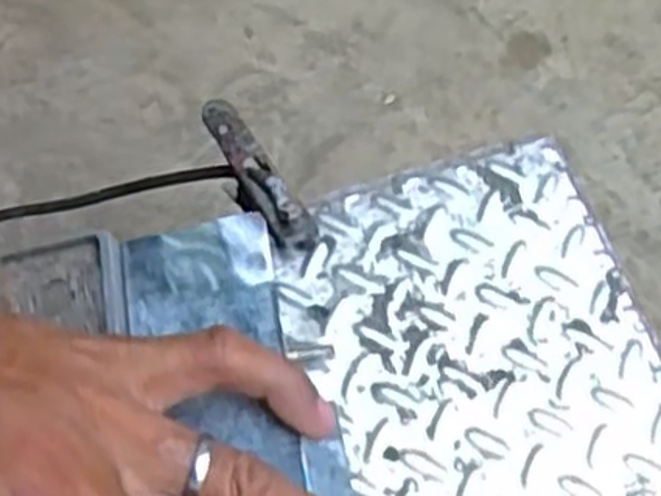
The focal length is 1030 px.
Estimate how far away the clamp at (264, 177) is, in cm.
67.2
